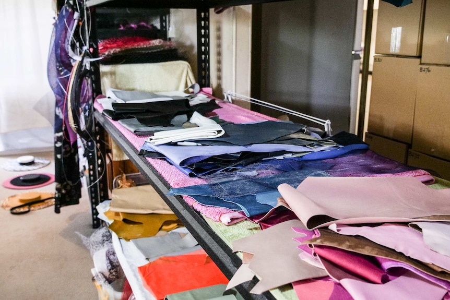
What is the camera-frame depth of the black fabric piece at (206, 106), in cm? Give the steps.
Opposite edges: (194, 111), (218, 104)
Real size across the view ≈ 10.3 cm
Size in pixels = √((218 - 194)² + (111 - 104)²) = 25 px
Focal length ≈ 430 px
Depth = focal length · real size / size in pixels = 430 · 10.3 / 25 = 177.2 cm
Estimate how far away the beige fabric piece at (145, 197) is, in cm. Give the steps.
Opposite edges: (109, 209), (172, 210)
Real size across the view ≈ 23.5 cm
Size in pixels = √((172 - 109)² + (210 - 209)²) = 63 px
Depth = focal length · real size / size in pixels = 430 · 23.5 / 63 = 160.4 cm
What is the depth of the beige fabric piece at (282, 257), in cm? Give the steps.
Opposite edges: (228, 288), (313, 265)
Real size across the view ≈ 12.9 cm
Size in pixels = √((313 - 228)² + (288 - 265)²) = 88 px
Depth = focal length · real size / size in pixels = 430 · 12.9 / 88 = 63.0 cm
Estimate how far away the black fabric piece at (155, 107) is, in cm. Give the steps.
Opposite edges: (112, 109), (189, 105)
Real size across the view ≈ 28.8 cm
Size in pixels = √((189 - 112)² + (109 - 105)²) = 77 px
Depth = focal length · real size / size in pixels = 430 · 28.8 / 77 = 160.8 cm
